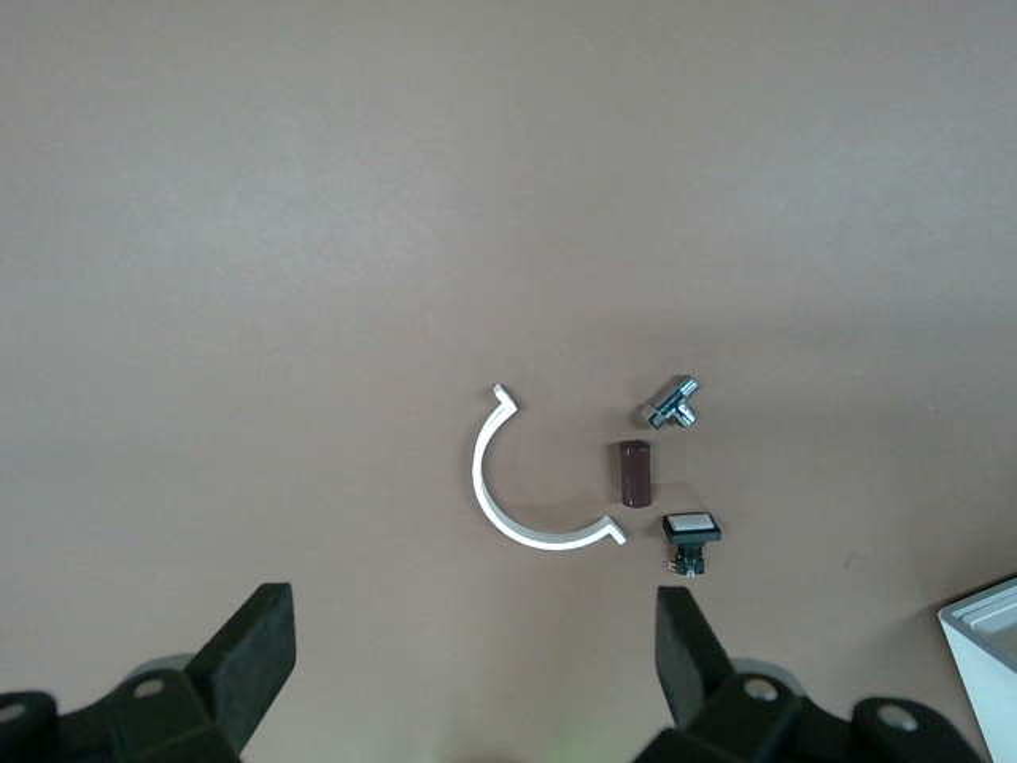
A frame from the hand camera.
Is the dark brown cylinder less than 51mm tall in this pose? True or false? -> True
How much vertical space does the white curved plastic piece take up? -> 21mm
